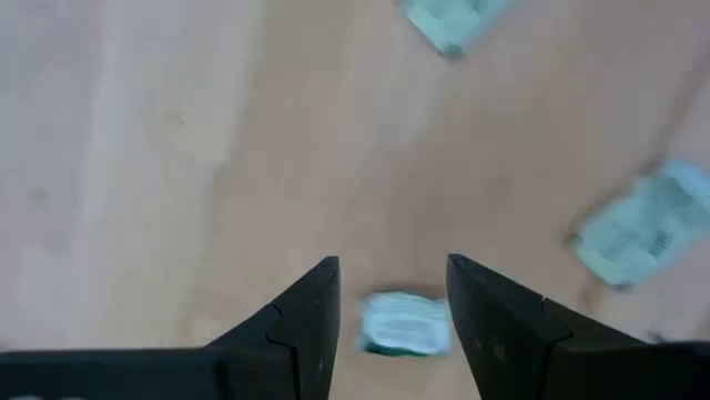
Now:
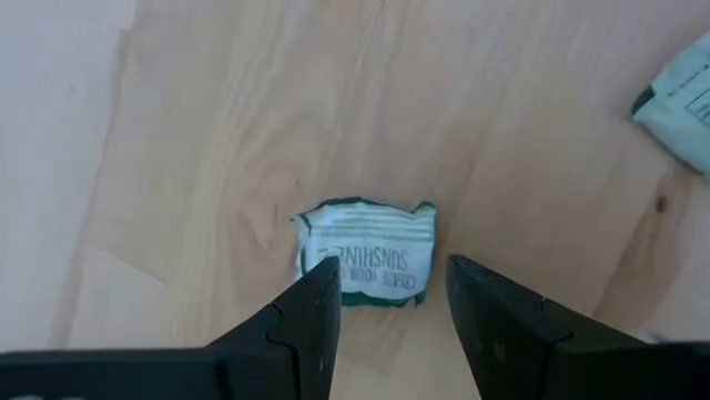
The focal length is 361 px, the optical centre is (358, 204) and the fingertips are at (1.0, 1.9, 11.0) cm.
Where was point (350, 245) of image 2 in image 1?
[395, 318]
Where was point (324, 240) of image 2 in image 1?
[378, 318]
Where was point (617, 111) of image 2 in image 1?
[555, 239]
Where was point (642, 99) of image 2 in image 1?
[575, 241]
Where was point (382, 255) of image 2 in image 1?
[415, 326]
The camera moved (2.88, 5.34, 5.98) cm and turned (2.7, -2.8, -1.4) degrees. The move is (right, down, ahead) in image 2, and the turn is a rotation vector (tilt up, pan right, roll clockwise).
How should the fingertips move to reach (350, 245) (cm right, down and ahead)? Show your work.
In image 1: (395, 318)
Lens distortion: small
With the camera's turn undone = (395, 318) rotated by (-2.7, 2.8, 1.4) degrees = (411, 339)
Parallax in y = 339 - 245 = 94 px
Pixels from centre = 339 - 204 = 135 px
Depth = (focal length * move down - pixels from centre * move ahead) / parallax = (361 * 5.34 - 135 * 5.98) / 94 = (1927.74 - 807.3) / 94 = 1120.44 / 94 = 11.9 cm
Right of the camera = (x - centre x) * depth / focal length = (350 - 358) * 11.9 / 361 = -0.3 cm
Down from the camera = (y - centre y) * depth / focal length = (245 - 204) * 11.9 / 361 = 1.4 cm
Offset = (right, down, depth) - fingertips = (-0.3, 1.4, 11.9) - (1.0, 1.9, 11.0) = (-1.3, -0.5, 0.9) cm
Would closing now pinch that exact spot? maybe
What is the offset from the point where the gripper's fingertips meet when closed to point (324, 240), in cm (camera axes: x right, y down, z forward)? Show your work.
In image 1: (378, 318)
Lens distortion: small
With the camera's turn undone = (378, 318) rotated by (-2.7, 2.8, 1.4) degrees = (393, 338)
Parallax in y = 338 - 240 = 98 px
Pixels from centre = 338 - 204 = 134 px
Depth = (focal length * move down - pixels from centre * move ahead) / parallax = (361 * 5.34 - 134 * 5.98) / 98 = (1927.74 - 801.32) / 98 = 1126.42 / 98 = 11.5 cm
Right of the camera = (x - centre x) * depth / focal length = (324 - 358) * 11.5 / 361 = -1.1 cm
Down from the camera = (y - centre y) * depth / focal length = (240 - 204) * 11.5 / 361 = 1.1 cm
Offset = (right, down, depth) - fingertips = (-1.1, 1.1, 11.5) - (1.0, 1.9, 11.0) = (-2.1, -0.8, 0.5) cm
Would closing now pinch that exact spot? maybe
